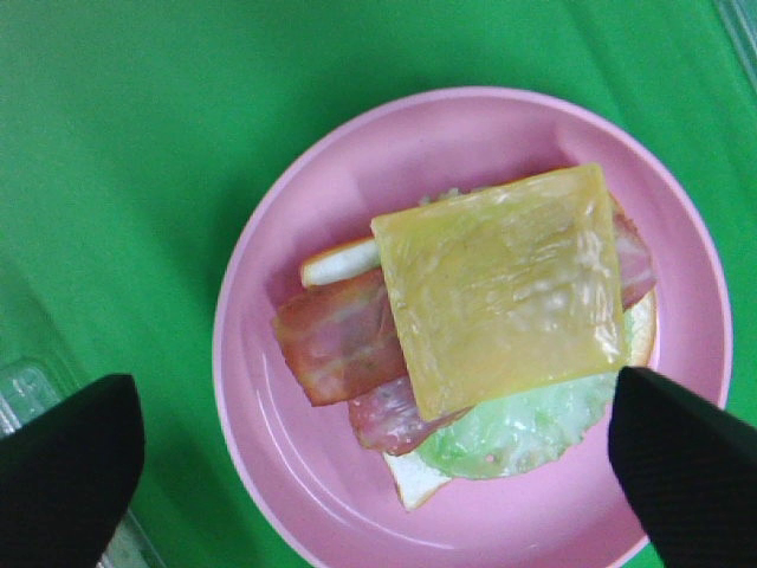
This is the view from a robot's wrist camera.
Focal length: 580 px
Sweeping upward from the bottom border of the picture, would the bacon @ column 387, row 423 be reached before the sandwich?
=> Yes.
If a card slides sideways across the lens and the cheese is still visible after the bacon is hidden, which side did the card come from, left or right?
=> Left.
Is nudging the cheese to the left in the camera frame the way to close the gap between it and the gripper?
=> Yes.
